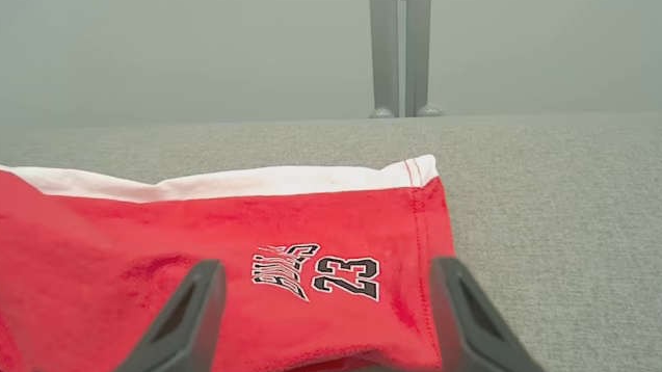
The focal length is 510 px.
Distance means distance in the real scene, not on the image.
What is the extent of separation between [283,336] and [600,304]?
0.149m

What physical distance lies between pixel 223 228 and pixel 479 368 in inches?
8.78

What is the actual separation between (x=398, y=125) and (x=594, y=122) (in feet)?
0.495

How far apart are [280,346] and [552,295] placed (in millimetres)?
135

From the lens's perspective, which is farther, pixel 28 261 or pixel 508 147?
pixel 508 147

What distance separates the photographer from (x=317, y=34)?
0.731 metres

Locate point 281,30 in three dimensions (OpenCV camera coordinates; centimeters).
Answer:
(-7.0, -21.5, 73.4)

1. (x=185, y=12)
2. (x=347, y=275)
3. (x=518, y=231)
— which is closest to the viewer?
(x=347, y=275)

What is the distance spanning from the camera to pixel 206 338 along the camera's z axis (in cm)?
8.8

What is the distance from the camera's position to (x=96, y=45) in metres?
0.773

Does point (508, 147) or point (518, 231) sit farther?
point (508, 147)

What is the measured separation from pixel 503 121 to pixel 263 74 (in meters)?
0.433

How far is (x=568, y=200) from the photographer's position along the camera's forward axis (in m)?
0.309

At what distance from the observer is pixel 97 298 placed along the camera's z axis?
21.2 centimetres

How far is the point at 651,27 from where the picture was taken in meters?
0.676

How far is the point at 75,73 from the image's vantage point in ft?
2.623

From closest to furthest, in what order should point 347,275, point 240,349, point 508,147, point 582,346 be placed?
point 240,349
point 582,346
point 347,275
point 508,147

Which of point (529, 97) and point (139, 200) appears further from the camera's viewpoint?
point (529, 97)

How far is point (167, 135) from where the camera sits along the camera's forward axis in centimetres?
45.3

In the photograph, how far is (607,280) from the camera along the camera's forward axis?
0.817 feet

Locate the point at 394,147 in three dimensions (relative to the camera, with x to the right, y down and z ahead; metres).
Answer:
(0.047, -0.028, 0.389)

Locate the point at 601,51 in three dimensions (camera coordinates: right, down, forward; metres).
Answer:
(0.353, -0.175, 0.699)

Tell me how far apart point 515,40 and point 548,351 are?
0.577 meters
